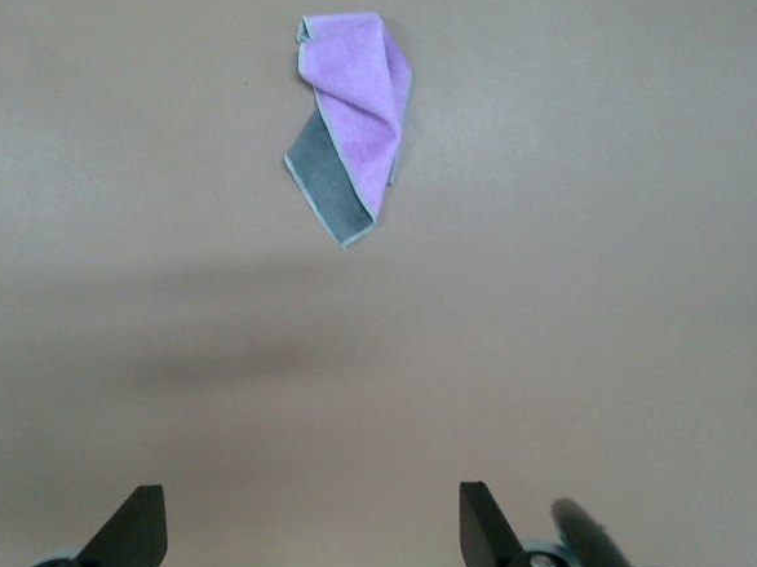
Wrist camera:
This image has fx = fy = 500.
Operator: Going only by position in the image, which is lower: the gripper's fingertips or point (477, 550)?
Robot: point (477, 550)
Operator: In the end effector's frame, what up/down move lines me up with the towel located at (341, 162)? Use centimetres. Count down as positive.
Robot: -17.0
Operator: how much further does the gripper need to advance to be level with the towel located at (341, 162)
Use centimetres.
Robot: 39.1
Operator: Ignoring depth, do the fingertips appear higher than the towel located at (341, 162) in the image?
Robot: no
